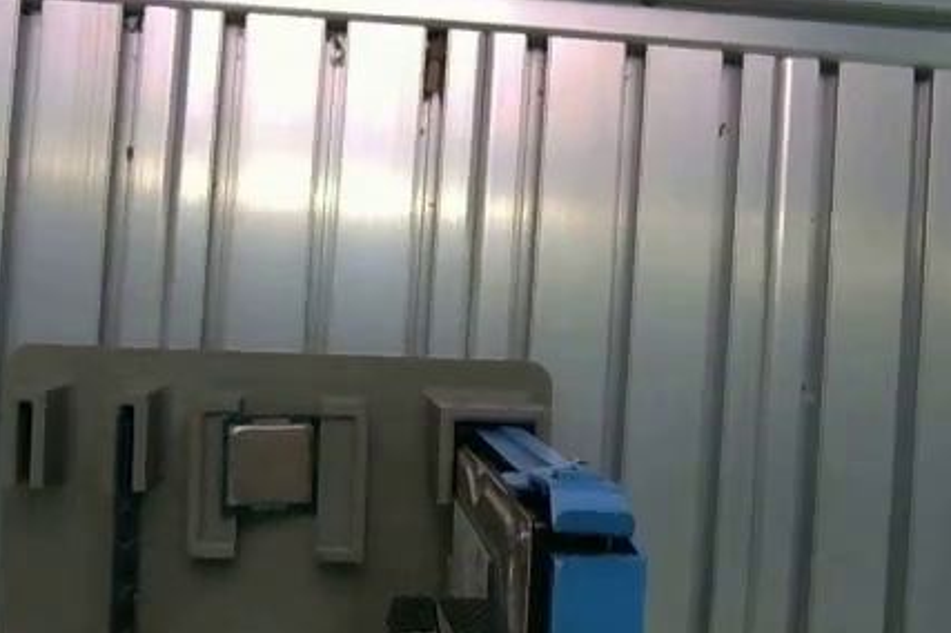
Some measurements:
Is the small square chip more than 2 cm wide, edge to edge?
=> yes
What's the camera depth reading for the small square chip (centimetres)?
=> 32.5 cm
